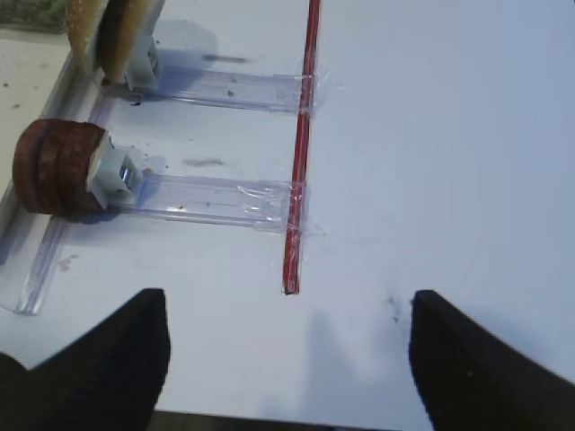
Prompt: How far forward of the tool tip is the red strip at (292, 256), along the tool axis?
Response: about 17.2cm

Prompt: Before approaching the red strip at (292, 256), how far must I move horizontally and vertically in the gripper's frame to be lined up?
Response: right: 0.3cm; down: 7.4cm

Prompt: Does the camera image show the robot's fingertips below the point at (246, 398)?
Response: no

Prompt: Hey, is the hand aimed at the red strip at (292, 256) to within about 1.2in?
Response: no

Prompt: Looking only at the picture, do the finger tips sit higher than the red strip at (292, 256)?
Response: no

